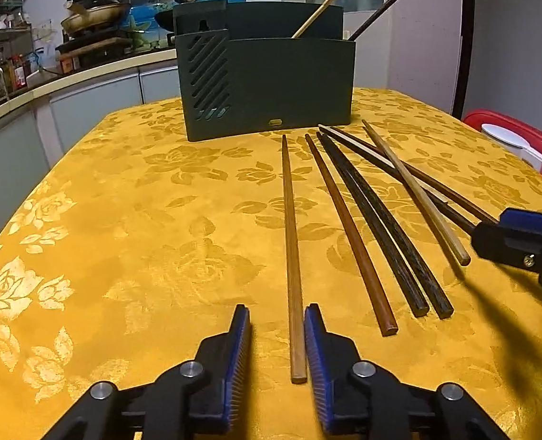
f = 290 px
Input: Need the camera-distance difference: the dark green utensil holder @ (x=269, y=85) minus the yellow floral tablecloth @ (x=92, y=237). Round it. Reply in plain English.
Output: From the viewpoint, the dark green utensil holder @ (x=269, y=85) is farther than the yellow floral tablecloth @ (x=92, y=237) by approximately 13 centimetres.
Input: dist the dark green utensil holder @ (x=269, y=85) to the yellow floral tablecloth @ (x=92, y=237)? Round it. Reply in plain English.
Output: The dark green utensil holder @ (x=269, y=85) and the yellow floral tablecloth @ (x=92, y=237) are 24 centimetres apart.
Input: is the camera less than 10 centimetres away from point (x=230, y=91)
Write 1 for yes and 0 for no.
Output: 0
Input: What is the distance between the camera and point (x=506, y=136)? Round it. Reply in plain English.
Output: Measured from the camera, point (x=506, y=136) is 49 centimetres away.
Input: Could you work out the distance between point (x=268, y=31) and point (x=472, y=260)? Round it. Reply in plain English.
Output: Measured point to point, point (x=268, y=31) and point (x=472, y=260) are 33 centimetres apart.
